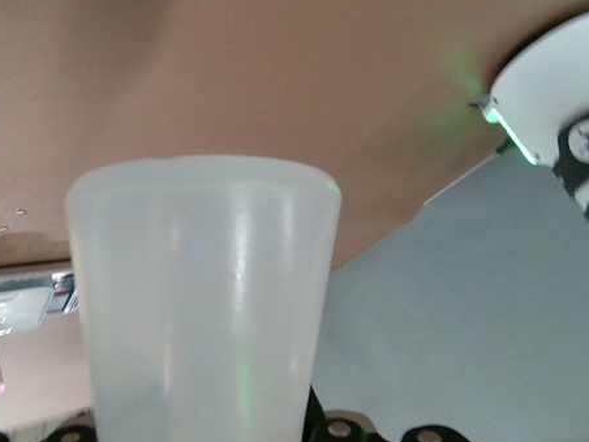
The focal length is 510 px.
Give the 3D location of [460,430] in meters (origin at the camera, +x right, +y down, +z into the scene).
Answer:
(0.493, 0.625, 1.558)

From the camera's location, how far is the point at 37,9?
0.282m

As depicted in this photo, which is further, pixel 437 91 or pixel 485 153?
pixel 485 153

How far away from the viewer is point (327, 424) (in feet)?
0.392

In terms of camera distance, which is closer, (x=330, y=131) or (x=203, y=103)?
(x=203, y=103)

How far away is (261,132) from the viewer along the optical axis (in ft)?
1.627

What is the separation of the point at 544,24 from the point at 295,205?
0.501 m

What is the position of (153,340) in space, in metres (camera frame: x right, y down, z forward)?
(-0.030, 0.026, 0.106)

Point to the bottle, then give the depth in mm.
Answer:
(202,330), 105 mm

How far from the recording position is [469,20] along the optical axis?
45.2 centimetres

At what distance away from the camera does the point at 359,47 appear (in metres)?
0.429

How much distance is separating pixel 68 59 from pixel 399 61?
0.961 ft

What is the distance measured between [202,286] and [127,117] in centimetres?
33.3

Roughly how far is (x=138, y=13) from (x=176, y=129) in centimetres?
13.8

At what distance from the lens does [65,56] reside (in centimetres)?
32.0

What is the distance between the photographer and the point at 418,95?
54.3 centimetres

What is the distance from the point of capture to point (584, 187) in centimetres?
49.4
